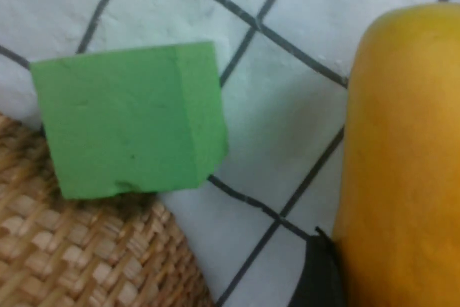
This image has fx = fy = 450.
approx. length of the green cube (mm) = 45
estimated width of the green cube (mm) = 32
